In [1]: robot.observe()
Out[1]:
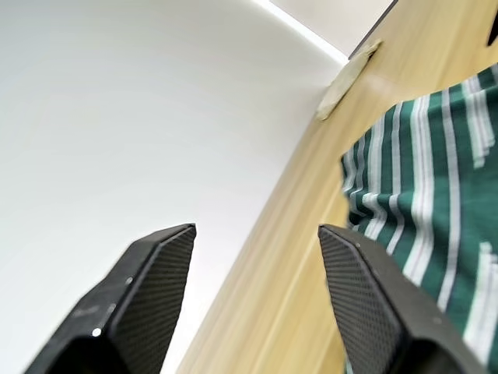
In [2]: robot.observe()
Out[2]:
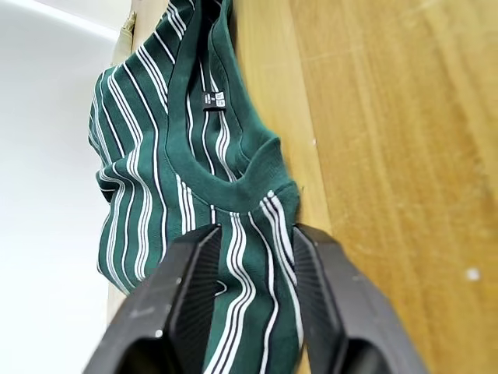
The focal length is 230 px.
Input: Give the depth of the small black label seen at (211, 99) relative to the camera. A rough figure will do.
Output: 18 centimetres.
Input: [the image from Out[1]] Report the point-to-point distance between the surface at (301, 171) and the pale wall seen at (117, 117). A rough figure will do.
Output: 54 centimetres.
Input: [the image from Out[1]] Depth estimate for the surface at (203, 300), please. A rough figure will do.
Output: 66 centimetres.
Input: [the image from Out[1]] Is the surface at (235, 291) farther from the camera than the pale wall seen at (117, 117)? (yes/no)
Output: No.
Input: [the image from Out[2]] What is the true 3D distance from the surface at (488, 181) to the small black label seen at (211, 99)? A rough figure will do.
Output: 17 centimetres.
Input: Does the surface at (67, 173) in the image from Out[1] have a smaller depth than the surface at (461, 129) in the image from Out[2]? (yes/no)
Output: No.
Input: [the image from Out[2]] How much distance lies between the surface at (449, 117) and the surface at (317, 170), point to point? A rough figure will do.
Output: 5 centimetres.
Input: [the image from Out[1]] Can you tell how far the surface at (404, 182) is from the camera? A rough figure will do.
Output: 21 centimetres.
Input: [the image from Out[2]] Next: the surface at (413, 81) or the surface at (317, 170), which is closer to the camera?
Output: The surface at (413, 81).
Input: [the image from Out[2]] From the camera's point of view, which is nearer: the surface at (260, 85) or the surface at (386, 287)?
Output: The surface at (386, 287).
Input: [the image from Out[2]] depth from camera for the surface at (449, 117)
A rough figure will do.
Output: 7 centimetres.
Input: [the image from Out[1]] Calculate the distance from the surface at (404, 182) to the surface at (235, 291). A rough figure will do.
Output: 46 centimetres.
